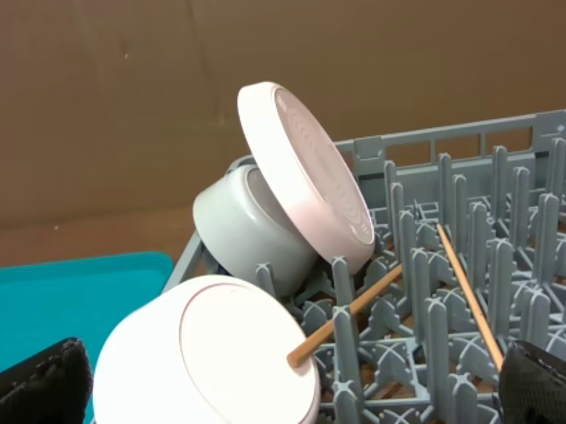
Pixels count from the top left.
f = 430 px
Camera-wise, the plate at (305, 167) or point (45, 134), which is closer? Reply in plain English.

That would be the plate at (305, 167).

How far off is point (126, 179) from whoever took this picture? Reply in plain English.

I'd estimate 65.6 cm.

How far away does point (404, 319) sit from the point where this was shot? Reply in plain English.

35.5 cm, roughly.

